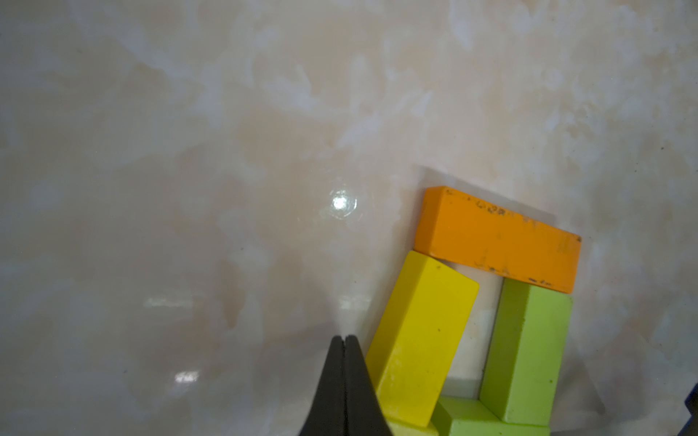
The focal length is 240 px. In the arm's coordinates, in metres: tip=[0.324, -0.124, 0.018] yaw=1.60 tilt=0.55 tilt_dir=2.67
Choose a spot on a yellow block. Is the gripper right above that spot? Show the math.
Yellow block: pixel (410, 353)
Going straight down, the gripper lands at: (340, 339)
Offset right in the picture ≈ 0.025 m
Offset up in the picture ≈ -0.002 m
Picture right, in the arm's axes = (cos(yaw), sin(yaw)) = (cos(1.60), sin(1.60)) = (-0.029, 1.000)
Picture up, in the arm's axes = (-sin(yaw), cos(yaw)) = (-1.000, -0.029)
Move = offset right × picture right + offset up × picture up = 0.025 × (-0.029, 1.000) + (-0.002) × (-1.000, -0.029) = (0.001, 0.025) m
Target = tip + move = (0.324, -0.124) + (0.001, 0.025) = (0.325, -0.099) m
Length of the move = √(0.001² + 0.025²) = 0.025 m
Lined up (within 0.02 m)? 0.025 ≥ 0.02, so no
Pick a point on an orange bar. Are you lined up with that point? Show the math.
Orange bar: pixel (473, 233)
Going straight down, the gripper lands at: (340, 339)
Offset right in the picture ≈ 0.055 m
Offset up in the picture ≈ 0.041 m
Picture right, in the arm's axes = (cos(yaw), sin(yaw)) = (cos(1.60), sin(1.60)) = (-0.029, 1.000)
Picture up, in the arm's axes = (-sin(yaw), cos(yaw)) = (-1.000, -0.029)
Move = offset right × picture right + offset up × picture up = 0.055 × (-0.029, 1.000) + 0.041 × (-1.000, -0.029) = (-0.043, 0.054) m
Target = tip + move = (0.324, -0.124) + (-0.043, 0.054) = (0.281, -0.070) m
Length of the move = √((-0.043)² + 0.054²) = 0.069 m
Lined up (within 0.02 m)? 0.069 ≥ 0.02, so no
